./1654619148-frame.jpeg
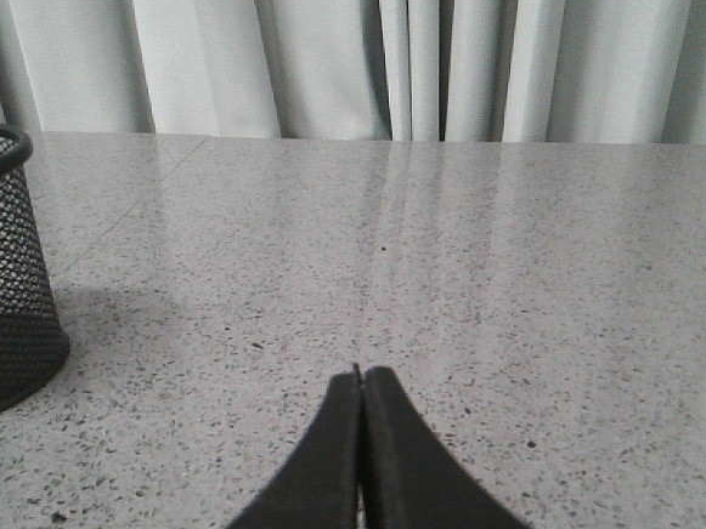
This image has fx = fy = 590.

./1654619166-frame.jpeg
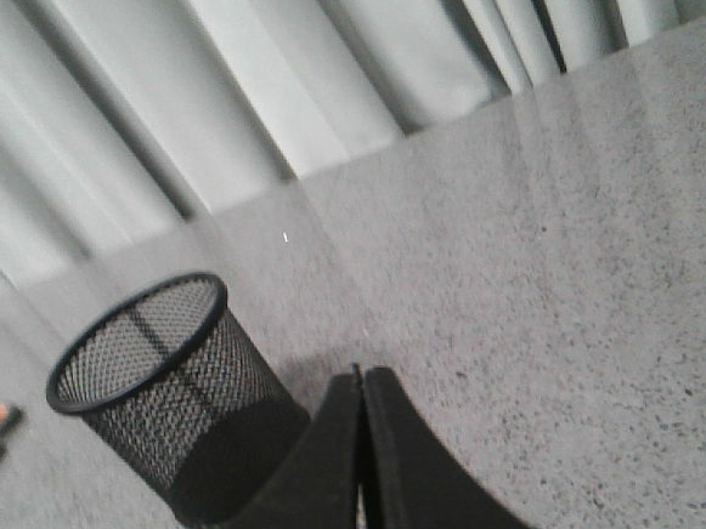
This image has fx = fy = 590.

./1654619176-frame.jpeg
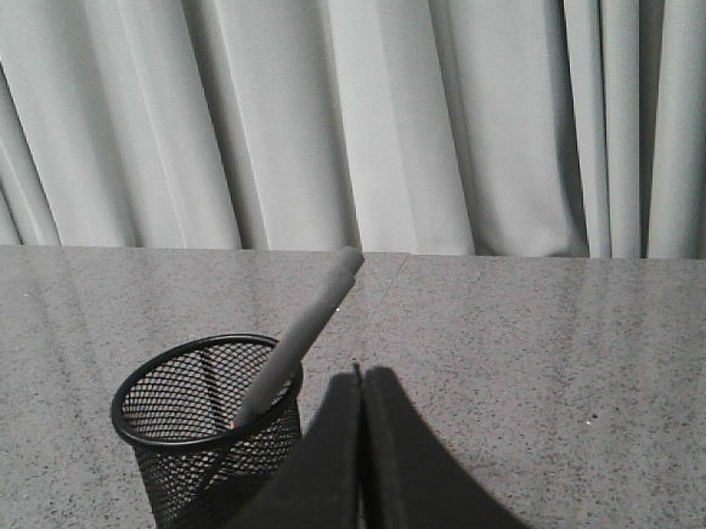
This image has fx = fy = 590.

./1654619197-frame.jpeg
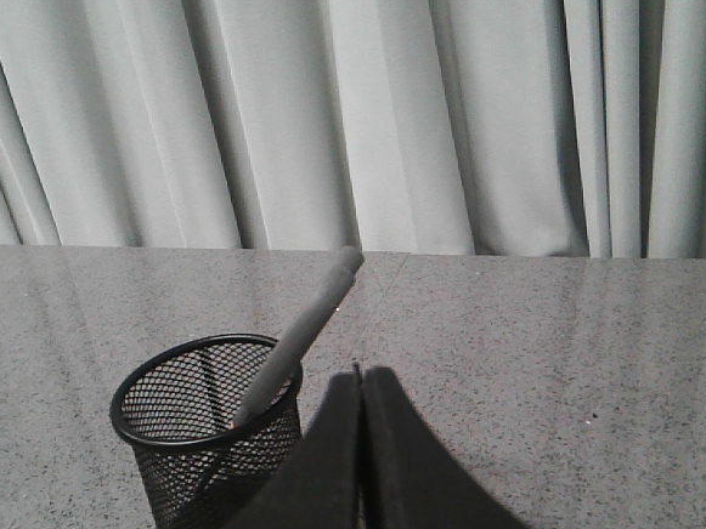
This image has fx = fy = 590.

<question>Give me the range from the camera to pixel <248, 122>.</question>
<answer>66.1 cm.</answer>
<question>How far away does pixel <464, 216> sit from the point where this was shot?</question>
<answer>65.3 cm.</answer>
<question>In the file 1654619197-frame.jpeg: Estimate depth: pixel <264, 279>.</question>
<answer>63.5 cm.</answer>
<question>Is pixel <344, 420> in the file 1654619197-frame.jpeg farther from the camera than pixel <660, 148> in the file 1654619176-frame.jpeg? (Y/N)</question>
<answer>N.</answer>
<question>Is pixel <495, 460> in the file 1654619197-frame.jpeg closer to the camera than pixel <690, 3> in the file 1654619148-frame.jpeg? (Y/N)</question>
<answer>Y.</answer>
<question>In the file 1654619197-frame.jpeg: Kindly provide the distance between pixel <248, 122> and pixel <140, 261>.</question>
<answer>22.0 cm.</answer>
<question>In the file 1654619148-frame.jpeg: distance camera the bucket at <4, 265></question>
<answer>22.8 cm.</answer>
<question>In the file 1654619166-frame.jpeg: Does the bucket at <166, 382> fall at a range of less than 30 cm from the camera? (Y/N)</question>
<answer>Y.</answer>
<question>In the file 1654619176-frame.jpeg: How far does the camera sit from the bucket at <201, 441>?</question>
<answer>24.6 cm.</answer>
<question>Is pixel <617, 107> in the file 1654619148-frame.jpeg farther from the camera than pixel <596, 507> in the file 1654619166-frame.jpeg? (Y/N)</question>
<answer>Y.</answer>
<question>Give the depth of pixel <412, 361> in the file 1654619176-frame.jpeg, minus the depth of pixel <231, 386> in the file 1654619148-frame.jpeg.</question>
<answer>20.8 cm.</answer>
